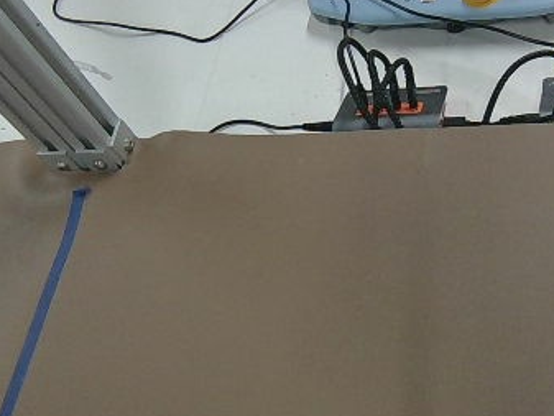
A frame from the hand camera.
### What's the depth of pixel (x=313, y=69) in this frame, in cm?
about 74.0 centimeters

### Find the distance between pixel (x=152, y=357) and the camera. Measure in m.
about 0.507 meters

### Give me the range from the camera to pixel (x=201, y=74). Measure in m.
about 0.789 meters

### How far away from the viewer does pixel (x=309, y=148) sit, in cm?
about 55.3 centimeters

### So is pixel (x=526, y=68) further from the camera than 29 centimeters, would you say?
yes

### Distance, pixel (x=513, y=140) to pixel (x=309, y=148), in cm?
about 14.6 centimeters

